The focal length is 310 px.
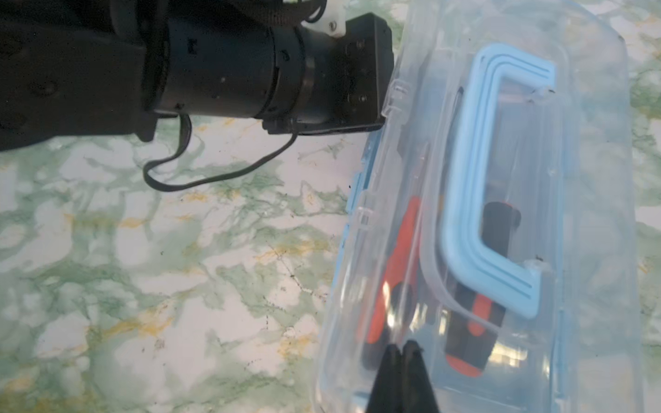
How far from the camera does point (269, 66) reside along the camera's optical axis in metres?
0.167

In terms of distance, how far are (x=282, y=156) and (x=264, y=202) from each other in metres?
0.053

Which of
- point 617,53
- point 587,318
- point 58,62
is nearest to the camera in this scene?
point 58,62

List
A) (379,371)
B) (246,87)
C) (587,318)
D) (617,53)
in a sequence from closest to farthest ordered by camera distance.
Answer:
(379,371), (246,87), (587,318), (617,53)

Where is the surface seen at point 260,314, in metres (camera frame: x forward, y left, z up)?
(0.314, 0.060, -0.092)

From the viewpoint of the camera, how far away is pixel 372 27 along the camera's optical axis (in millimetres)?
184

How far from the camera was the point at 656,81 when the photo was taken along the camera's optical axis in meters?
0.272

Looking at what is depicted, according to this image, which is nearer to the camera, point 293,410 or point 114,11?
point 114,11

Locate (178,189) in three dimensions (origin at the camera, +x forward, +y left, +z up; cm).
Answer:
(38.3, 15.9, 2.0)

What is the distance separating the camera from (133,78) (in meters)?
0.128

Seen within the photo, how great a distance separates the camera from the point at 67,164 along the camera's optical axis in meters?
0.435

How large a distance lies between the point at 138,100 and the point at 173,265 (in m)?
0.252

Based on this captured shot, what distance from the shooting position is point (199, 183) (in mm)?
380

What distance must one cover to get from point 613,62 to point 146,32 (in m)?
0.434

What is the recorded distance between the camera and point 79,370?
1.137 ft

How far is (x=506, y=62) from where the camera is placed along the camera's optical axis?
0.174 meters

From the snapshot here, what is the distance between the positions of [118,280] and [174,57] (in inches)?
11.63

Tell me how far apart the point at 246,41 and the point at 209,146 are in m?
0.254

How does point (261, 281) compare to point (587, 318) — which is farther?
point (261, 281)

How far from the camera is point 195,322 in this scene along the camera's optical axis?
0.330m

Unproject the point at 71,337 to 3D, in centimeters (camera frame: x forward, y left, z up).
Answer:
(35.9, 23.3, -11.2)

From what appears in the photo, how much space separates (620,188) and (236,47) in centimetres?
34.5

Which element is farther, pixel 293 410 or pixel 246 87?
pixel 293 410
